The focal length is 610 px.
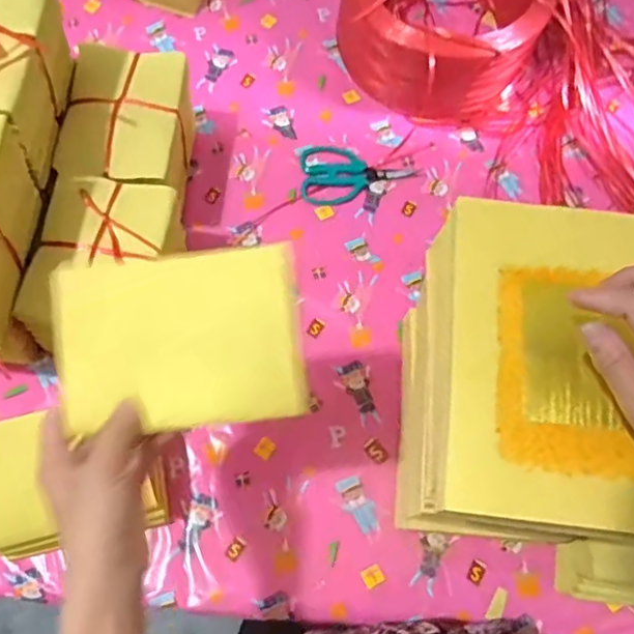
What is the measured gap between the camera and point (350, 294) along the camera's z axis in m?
0.730

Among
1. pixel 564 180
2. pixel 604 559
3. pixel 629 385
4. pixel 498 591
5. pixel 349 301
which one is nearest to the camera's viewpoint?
pixel 629 385

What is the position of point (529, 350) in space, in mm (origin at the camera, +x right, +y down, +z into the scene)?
(150, 24, 433)

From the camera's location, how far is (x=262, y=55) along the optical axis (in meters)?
0.852

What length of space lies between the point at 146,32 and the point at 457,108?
43.8cm

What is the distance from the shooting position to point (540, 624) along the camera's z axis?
23.90 inches

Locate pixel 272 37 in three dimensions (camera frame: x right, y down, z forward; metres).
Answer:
(-0.062, -0.394, 0.862)

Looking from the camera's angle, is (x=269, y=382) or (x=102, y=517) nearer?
(x=102, y=517)

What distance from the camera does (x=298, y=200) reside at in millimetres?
769

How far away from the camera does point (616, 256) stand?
0.468m

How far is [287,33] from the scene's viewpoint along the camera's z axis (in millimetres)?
867

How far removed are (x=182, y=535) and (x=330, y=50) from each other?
664 millimetres

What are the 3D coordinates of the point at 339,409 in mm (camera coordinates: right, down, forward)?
(25, 104, 679)

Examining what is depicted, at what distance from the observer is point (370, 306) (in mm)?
727

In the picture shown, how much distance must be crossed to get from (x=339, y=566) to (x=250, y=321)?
13.31 inches

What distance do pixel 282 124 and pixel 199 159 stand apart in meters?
0.121

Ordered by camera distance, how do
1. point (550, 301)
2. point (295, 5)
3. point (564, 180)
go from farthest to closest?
point (295, 5), point (564, 180), point (550, 301)

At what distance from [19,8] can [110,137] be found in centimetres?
13.9

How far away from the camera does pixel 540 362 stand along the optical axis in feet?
1.407

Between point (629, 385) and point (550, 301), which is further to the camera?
point (550, 301)

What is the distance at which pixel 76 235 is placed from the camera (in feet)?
1.965

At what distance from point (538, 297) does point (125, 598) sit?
34.1cm
